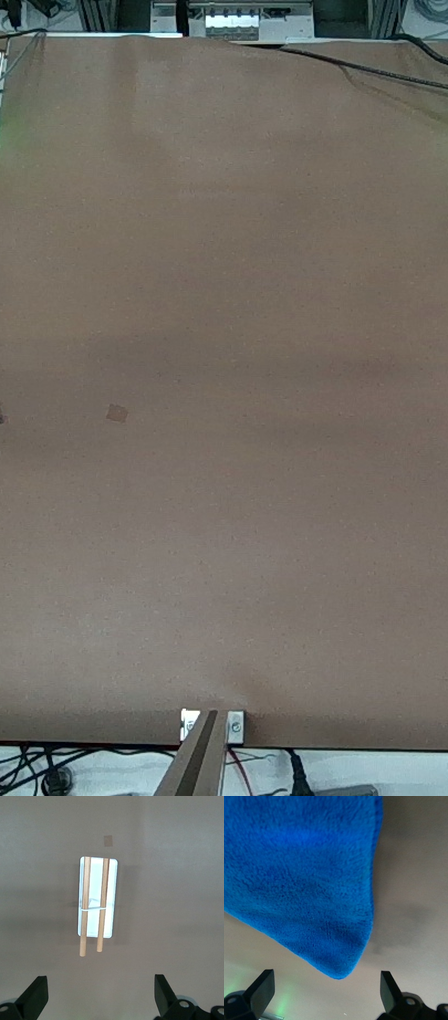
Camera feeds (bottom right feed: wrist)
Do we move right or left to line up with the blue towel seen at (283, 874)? left
